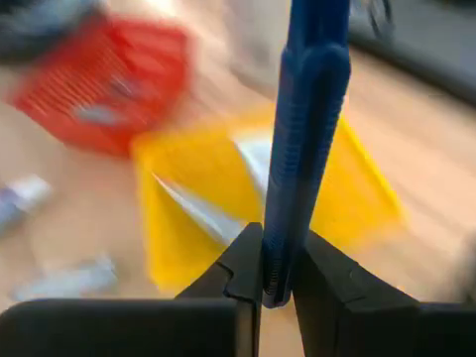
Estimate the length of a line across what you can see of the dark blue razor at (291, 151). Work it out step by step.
Real size ≈ 1.1 cm
Edges: (272, 149), (327, 155)
Apparent size = sqrt((327 - 272)^2 + (155 - 149)^2) = 55 px
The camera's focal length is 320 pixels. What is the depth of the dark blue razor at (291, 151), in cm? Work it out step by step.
Depth = focal length * real size / apparent size = 320 * 1.1 / 55 = 6.4 cm
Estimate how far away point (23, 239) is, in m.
0.257
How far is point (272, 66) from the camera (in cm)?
32.8
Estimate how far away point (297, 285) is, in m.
0.090
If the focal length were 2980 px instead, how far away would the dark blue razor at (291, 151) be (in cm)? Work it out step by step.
Depth = focal length * real size / apparent size = 2980 * 1.1 / 55 = 59.6 cm
